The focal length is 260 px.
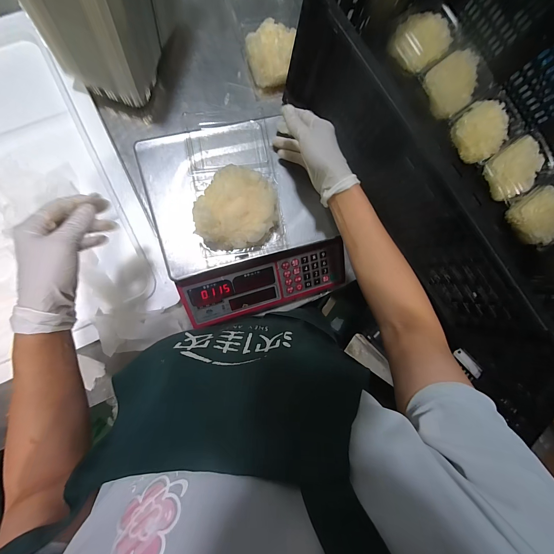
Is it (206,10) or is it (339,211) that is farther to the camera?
(206,10)

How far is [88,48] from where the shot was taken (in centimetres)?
38.5

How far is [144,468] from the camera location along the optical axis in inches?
7.94

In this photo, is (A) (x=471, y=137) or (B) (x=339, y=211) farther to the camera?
(A) (x=471, y=137)

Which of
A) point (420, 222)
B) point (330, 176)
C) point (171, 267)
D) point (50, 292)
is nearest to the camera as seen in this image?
point (50, 292)

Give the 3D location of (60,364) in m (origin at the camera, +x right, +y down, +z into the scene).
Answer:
(-0.230, 0.094, 0.282)

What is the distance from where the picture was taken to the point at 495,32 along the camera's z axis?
1.636ft

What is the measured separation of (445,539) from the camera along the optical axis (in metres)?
0.15

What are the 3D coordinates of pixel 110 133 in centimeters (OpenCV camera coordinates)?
(-31.1, -26.7, 49.4)

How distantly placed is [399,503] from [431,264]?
0.41 m

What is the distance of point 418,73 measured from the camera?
0.53 m

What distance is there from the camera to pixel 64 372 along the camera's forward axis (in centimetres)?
28.6

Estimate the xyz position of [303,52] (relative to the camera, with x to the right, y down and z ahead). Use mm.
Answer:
(42, -355, 418)

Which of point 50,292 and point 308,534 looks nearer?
point 308,534

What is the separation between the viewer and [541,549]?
0.14 meters

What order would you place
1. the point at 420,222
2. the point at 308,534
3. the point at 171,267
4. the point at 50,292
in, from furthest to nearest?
the point at 420,222, the point at 171,267, the point at 50,292, the point at 308,534

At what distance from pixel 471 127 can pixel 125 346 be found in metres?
0.79

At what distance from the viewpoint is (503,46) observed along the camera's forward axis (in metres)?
0.50

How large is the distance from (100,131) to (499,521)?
2.232 feet

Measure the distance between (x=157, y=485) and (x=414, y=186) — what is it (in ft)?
1.53

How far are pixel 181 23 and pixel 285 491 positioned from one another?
2.471 feet

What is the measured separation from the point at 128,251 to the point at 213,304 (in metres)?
0.18

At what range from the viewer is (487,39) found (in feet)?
1.68
